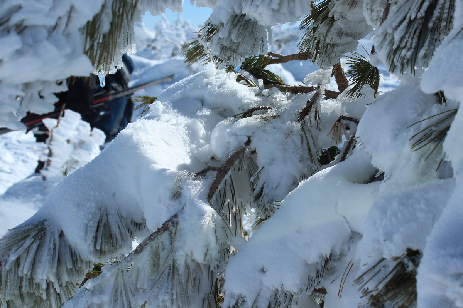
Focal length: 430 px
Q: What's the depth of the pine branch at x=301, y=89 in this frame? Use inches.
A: ~36.0 inches
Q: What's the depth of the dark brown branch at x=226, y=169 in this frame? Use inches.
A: ~27.7 inches
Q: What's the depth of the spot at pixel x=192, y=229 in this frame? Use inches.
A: ~25.3 inches
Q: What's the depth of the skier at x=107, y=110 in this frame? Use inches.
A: ~117.8 inches
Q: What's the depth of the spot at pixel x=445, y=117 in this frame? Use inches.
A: ~20.0 inches
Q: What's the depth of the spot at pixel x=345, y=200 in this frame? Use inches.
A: ~24.0 inches
